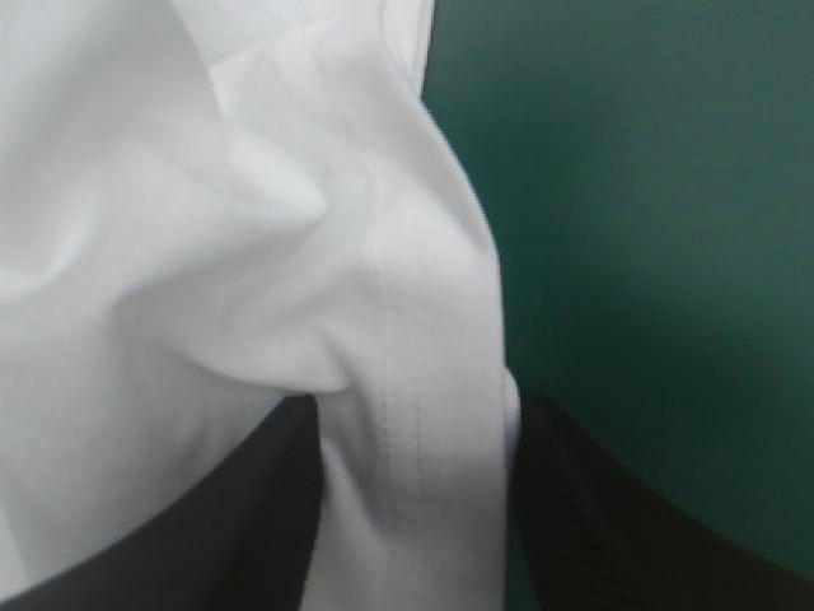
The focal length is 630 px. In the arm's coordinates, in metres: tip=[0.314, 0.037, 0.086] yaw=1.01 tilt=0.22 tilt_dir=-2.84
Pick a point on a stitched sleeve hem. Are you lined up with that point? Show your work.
Stitched sleeve hem: at (407, 382)
Spot straight below the gripper: (412, 441)
Error right in the picture ~ -0.001 m
Error up in the picture ~ 0.013 m
Picture right, in the arm's axes = (cos(yaw), sin(yaw)) = (cos(1.01), sin(1.01)) = (0.532, 0.847)
Picture up, in the arm's axes = (-sin(yaw), cos(yaw)) = (-0.847, 0.532)
Move = error right * picture right + error up * picture up = -0.001 * (0.532, 0.847) + 0.013 * (-0.847, 0.532) = (-0.012, 0.006) m
Target = tip + move = (0.314, 0.037) + (-0.012, 0.006) = (0.302, 0.043) m
Length of the move = sqrt((-0.012)**2 + 0.006**2) = 0.013 m
Lined up (within 0.02 m)? 0.013 < 0.02, so yes
